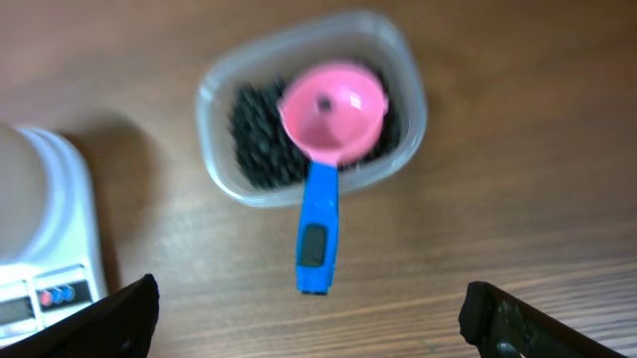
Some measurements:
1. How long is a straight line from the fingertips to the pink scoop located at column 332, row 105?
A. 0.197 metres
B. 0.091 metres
A. 0.197 metres
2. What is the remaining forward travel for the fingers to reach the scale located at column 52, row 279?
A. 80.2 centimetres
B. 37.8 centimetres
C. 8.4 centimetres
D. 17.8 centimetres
D. 17.8 centimetres
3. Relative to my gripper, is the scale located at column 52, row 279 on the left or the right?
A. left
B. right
A. left
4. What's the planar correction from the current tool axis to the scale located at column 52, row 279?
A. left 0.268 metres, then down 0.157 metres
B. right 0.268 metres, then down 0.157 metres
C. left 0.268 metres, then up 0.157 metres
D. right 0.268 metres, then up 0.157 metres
A. left 0.268 metres, then down 0.157 metres
